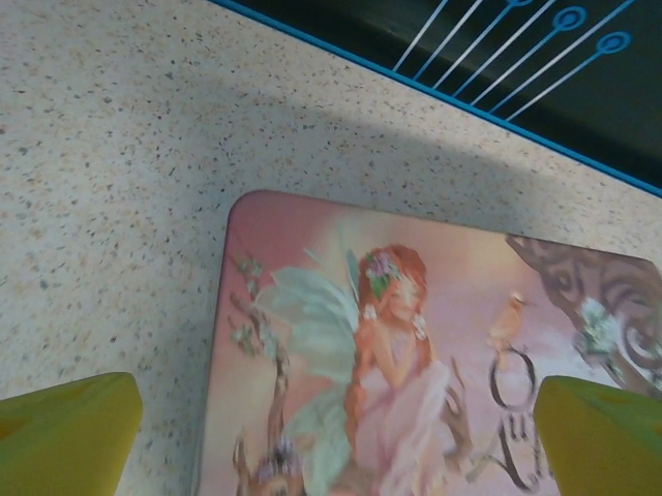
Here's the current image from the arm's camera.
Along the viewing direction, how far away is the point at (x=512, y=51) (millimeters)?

282mm or so.

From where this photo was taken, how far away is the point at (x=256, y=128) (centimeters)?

I'd estimate 25.9cm.

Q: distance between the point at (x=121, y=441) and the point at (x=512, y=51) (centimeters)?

roughly 31.8cm

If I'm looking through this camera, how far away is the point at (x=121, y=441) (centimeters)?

I'd say 8.7cm.

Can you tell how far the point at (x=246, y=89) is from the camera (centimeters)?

Its depth is about 26.3cm.

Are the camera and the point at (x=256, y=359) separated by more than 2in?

Yes

